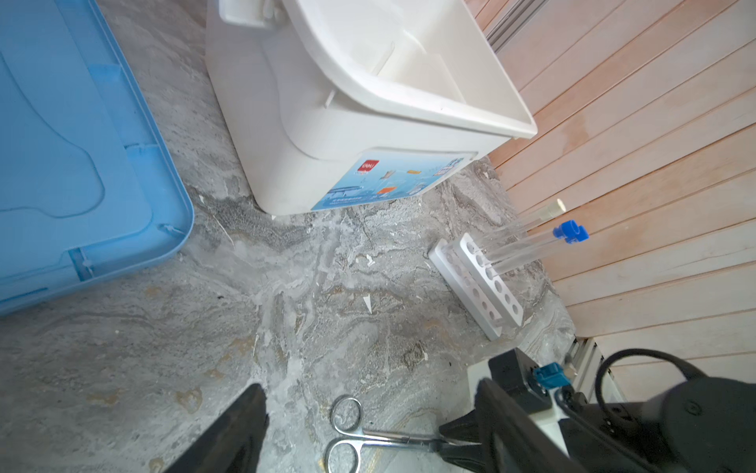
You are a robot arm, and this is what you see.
You point straight at the bin seen at (368,94) after moving 0.001 metres to the right and 0.091 metres up.
The blue lid seen at (98,212) is located 0.217 metres from the end effector's fingertips.
Along the gripper's pointing direction, the bin seen at (368,94) lies ahead of the fingertips by 0.081 metres.
